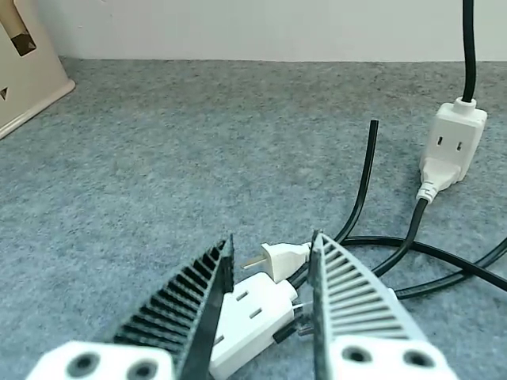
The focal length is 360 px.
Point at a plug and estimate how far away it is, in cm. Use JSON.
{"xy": [458, 126], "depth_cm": 22.0}
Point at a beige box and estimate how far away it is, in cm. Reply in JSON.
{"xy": [34, 81], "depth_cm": 37.5}
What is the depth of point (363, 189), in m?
0.237
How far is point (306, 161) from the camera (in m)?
0.277
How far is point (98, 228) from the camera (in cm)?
25.1
